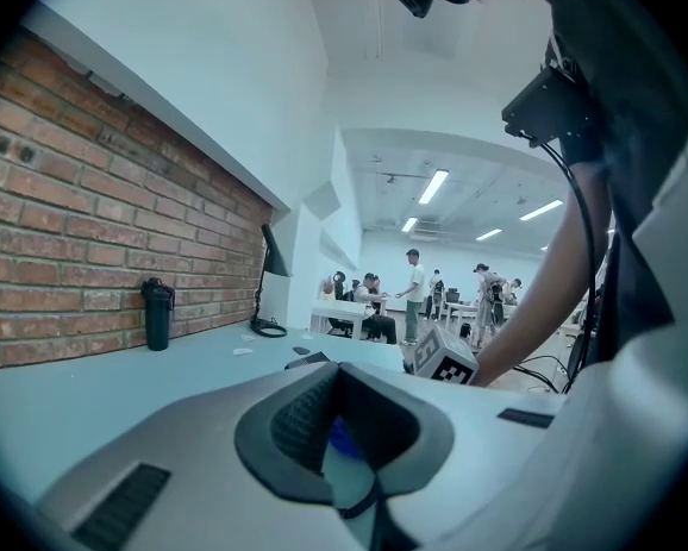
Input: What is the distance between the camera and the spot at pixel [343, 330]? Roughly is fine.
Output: 2.6 m.
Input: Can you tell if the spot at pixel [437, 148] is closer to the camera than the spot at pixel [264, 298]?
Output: No
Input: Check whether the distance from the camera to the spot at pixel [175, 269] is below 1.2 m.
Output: Yes
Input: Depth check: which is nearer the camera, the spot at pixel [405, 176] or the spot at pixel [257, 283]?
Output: Going with the spot at pixel [257, 283].
